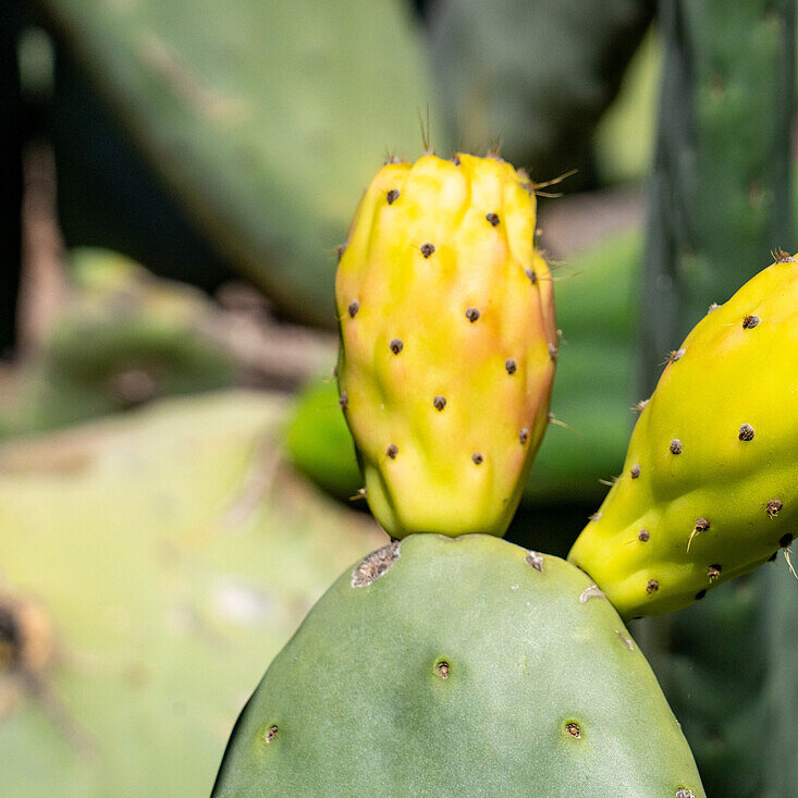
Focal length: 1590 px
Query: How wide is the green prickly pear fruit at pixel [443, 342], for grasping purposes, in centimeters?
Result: 4.6 centimeters
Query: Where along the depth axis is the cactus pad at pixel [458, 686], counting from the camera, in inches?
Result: 12.6 inches
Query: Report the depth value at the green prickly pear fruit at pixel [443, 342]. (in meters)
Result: 0.336 meters
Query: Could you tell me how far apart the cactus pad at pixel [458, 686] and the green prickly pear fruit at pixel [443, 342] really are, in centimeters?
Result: 7.2 centimeters
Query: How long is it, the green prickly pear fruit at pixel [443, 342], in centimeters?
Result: 8.0 centimeters
